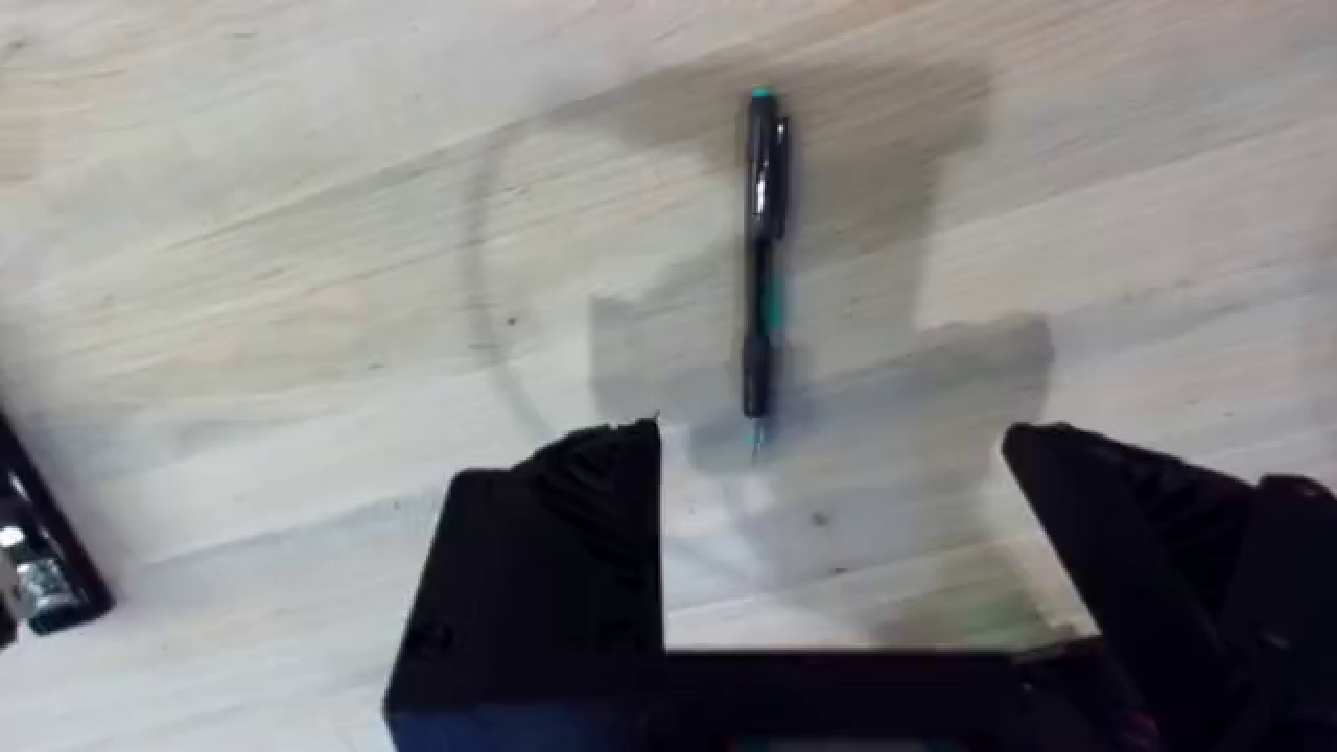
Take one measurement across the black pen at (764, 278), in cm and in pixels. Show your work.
Actual span ~ 14.5 cm
Edge pixels: (762, 444), (768, 91)
Span in pixels = sqrt((768 - 762)**2 + (444 - 91)**2) = 353 px
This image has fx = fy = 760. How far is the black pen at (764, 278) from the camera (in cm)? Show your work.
Depth = focal length * actual span / span in pixels = 760 * 14.5 / 353 = 31.2 cm
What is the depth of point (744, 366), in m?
0.32
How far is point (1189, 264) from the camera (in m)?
0.30
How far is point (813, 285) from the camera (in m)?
0.31
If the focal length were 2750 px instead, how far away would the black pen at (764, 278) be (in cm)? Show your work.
Depth = focal length * actual span / span in pixels = 2750 * 14.5 / 353 = 113.0 cm
